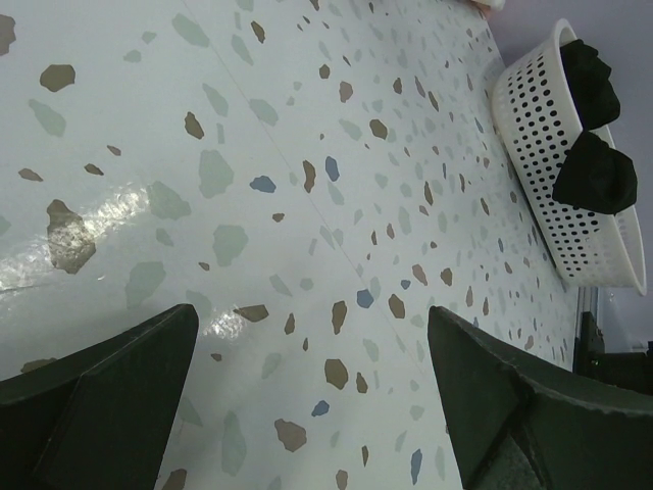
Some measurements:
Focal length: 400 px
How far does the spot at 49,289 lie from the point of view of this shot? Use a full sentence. Measured from the camera, the spot at 49,289 is 5.0 inches away.
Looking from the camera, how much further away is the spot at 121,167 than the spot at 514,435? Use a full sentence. Along the optical axis, the spot at 121,167 is offset behind the spot at 514,435 by 2.8 inches.
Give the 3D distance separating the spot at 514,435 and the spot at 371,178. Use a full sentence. The spot at 371,178 lies at a distance from the spot at 514,435 of about 8.4 inches.
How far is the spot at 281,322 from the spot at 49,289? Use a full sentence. The estimated distance from the spot at 49,289 to the spot at 281,322 is 3.8 inches.
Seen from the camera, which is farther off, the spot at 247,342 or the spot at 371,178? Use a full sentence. Out of the spot at 247,342 and the spot at 371,178, the one further from the camera is the spot at 371,178.
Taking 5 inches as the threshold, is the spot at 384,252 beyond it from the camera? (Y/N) Y.
